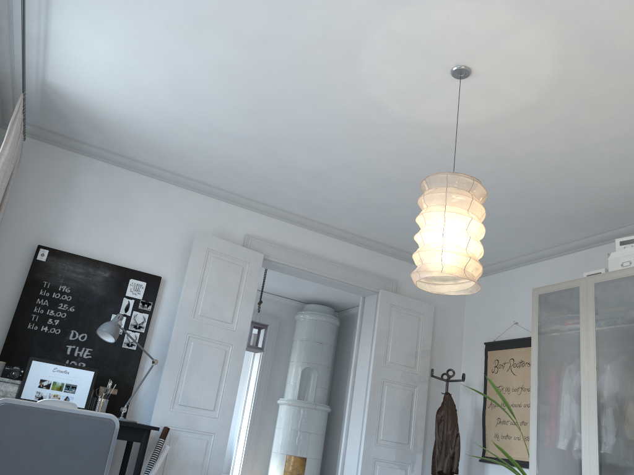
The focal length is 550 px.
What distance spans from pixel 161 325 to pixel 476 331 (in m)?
3.21

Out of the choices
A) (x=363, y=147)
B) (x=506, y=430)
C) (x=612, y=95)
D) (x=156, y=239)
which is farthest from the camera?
(x=506, y=430)

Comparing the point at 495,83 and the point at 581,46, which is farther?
the point at 495,83

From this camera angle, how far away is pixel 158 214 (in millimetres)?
4701

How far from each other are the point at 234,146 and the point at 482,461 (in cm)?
365

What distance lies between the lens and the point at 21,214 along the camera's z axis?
4.21 meters

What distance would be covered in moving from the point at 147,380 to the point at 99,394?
45cm

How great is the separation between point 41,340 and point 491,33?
361 centimetres

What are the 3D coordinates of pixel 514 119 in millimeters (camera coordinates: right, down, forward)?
(1197, -779, 3323)

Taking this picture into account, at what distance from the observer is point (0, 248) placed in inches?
161

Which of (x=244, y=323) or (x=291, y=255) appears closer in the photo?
(x=244, y=323)

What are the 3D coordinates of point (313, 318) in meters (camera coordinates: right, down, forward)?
(-0.05, 1.02, 7.94)

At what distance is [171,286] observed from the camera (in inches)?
181

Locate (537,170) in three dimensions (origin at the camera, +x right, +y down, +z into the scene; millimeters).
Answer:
(1542, -540, 3835)

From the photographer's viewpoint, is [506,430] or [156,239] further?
[506,430]

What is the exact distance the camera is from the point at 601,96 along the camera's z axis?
9.89ft

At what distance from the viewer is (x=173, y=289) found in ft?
15.1

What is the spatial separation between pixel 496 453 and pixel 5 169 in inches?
182

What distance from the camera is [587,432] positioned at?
3.49 meters

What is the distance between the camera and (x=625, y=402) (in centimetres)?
570

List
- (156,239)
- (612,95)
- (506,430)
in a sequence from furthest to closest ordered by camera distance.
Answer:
(506,430) > (156,239) > (612,95)

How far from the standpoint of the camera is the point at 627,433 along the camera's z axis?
5.47 meters

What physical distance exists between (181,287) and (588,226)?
343 centimetres
